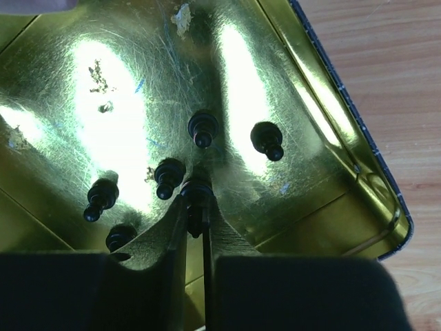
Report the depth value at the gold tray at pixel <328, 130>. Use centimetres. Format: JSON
{"answer_cm": 15.9}
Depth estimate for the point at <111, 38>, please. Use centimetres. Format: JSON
{"answer_cm": 13.3}
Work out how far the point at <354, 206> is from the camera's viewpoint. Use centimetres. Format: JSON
{"answer_cm": 16.1}
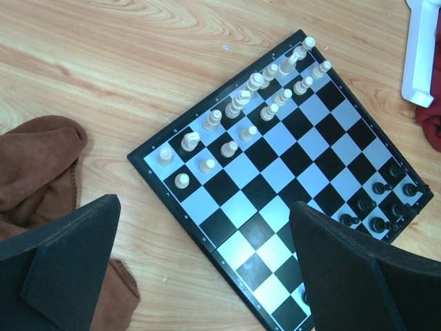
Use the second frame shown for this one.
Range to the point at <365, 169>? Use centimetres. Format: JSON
{"answer_cm": 38.6}
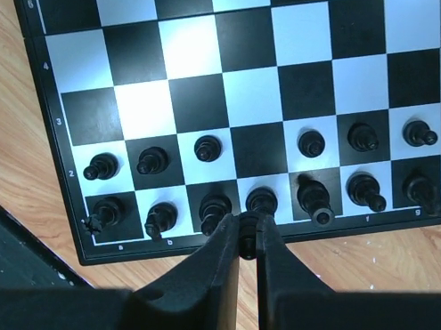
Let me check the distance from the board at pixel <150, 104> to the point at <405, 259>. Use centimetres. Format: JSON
{"answer_cm": 19.9}
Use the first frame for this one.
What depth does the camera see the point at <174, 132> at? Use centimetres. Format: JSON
{"answer_cm": 15.5}
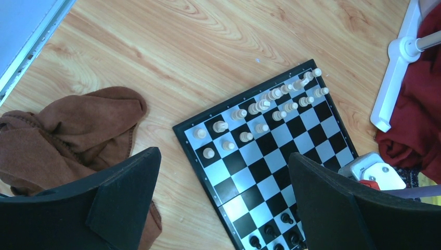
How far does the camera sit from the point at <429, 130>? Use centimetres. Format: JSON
{"answer_cm": 40.0}
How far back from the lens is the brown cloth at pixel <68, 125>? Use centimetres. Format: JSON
{"answer_cm": 28.4}
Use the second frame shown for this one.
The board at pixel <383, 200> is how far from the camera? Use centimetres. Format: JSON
{"answer_cm": 38.4}
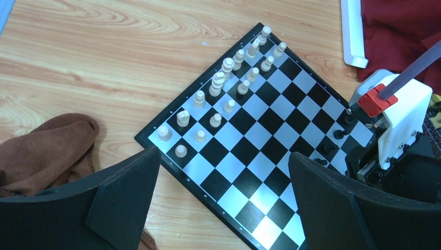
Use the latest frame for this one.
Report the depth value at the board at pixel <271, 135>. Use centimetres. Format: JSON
{"answer_cm": 33.8}
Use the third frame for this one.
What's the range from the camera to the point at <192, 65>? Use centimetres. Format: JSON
{"answer_cm": 22.1}
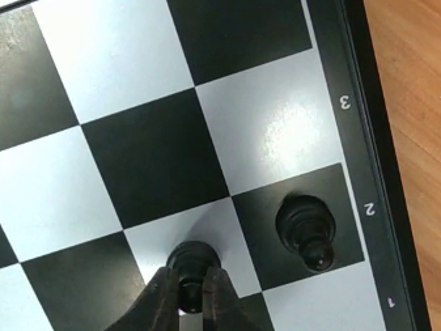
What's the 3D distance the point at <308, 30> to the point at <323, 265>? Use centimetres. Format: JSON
{"answer_cm": 5.8}
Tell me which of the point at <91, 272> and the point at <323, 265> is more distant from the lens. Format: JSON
{"answer": "point at <91, 272>"}
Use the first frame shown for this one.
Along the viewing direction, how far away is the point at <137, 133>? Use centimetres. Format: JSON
{"answer_cm": 15.3}
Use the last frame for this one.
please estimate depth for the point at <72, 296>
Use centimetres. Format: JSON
{"answer_cm": 16.2}
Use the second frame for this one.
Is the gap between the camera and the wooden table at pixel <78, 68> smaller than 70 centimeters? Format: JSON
{"answer": true}
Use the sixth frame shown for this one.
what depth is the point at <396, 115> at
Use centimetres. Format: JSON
{"answer_cm": 16.7}
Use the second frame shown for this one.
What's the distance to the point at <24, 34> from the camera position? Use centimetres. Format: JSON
{"answer_cm": 32.9}
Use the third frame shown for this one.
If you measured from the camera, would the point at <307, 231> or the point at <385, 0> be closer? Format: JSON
{"answer": "point at <385, 0>"}
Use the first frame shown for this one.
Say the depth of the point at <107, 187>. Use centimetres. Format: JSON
{"answer_cm": 16.3}
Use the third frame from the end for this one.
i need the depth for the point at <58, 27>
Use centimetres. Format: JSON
{"answer_cm": 31.9}
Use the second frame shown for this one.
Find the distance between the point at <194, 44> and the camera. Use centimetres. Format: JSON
{"answer_cm": 37.6}
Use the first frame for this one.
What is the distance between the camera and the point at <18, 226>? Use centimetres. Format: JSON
{"answer_cm": 16.0}
